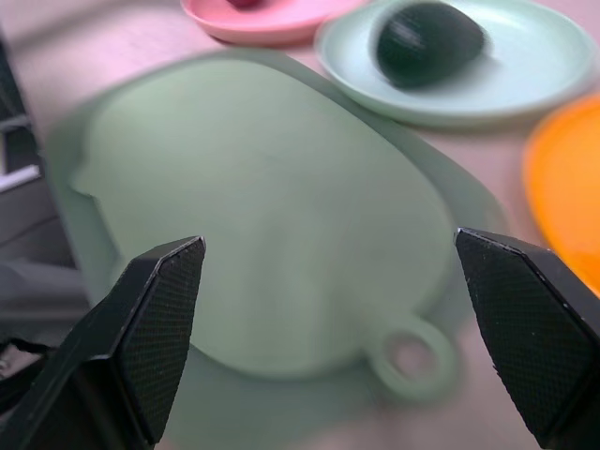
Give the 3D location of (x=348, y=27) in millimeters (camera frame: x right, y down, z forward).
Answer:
(45, -169, 315)

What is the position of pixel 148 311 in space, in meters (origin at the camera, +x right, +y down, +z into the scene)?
(-0.026, 0.015, 0.065)

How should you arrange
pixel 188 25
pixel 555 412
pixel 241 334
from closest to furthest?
1. pixel 555 412
2. pixel 241 334
3. pixel 188 25

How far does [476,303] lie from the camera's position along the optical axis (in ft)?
0.298

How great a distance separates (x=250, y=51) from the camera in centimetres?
33.4

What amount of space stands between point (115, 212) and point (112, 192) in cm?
1.9

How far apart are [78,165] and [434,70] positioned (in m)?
0.252

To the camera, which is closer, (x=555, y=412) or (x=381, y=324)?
(x=555, y=412)

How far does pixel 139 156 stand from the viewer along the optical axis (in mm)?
257

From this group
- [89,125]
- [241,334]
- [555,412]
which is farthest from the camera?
[89,125]

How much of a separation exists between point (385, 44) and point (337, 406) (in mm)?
226

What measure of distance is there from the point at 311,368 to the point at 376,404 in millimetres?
28

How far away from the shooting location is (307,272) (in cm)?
18.3

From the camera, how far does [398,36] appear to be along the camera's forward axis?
243 millimetres

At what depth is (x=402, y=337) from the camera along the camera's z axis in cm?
15.4

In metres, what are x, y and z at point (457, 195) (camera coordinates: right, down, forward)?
(0.089, -0.016, 0.202)

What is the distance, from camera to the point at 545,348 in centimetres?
6.5

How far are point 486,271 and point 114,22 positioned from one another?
483 millimetres

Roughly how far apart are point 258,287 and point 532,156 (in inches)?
6.32

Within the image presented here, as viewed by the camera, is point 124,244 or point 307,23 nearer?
point 124,244

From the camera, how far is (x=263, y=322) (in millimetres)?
168

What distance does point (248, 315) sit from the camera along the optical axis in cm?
17.1

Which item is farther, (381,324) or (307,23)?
(307,23)
